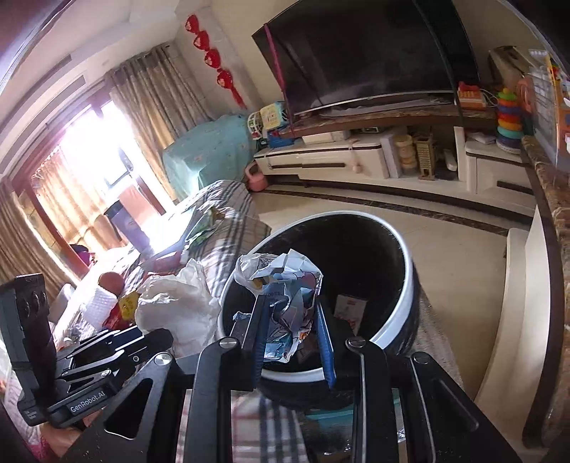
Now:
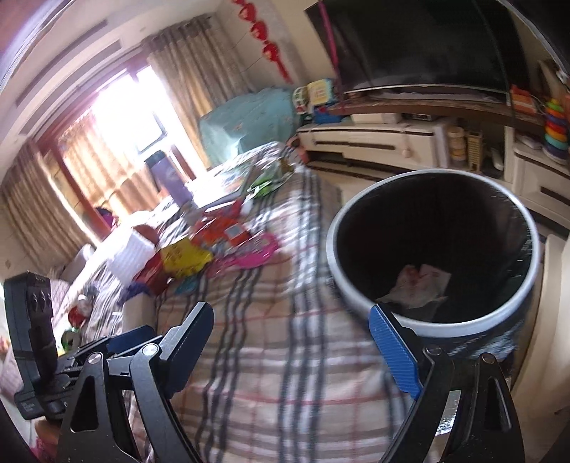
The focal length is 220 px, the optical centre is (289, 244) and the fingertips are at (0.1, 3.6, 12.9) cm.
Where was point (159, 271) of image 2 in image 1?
[119, 319]
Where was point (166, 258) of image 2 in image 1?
[123, 308]
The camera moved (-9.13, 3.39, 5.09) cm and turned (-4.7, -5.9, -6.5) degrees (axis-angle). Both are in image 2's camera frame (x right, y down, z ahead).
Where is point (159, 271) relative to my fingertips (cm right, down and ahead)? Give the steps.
Same point in image 1: (119, 319)
Lens distortion: too large to triangulate
Depth by eye ≈ 25.7 cm
Right of the camera ≈ -17.6 cm
Down from the camera ≈ 3.6 cm
From the fingertips = (right, down, depth) - fingertips = (-17.6, 3.6, 25.7) - (0.1, 3.6, 12.9) = (-17.7, 0.0, 12.8) cm
Would the fingertips close on that exact spot? no
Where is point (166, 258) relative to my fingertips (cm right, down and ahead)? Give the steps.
Same point in image 1: (123, 308)
Lens distortion: too large to triangulate
Depth by eye ≈ 25.5 cm
Right of the camera ≈ -16.1 cm
Down from the camera ≈ 1.8 cm
From the fingertips = (right, down, depth) - fingertips = (-16.1, 1.8, 25.5) - (0.1, 3.6, 12.9) = (-16.2, -1.8, 12.6) cm
Would the fingertips close on that exact spot? no
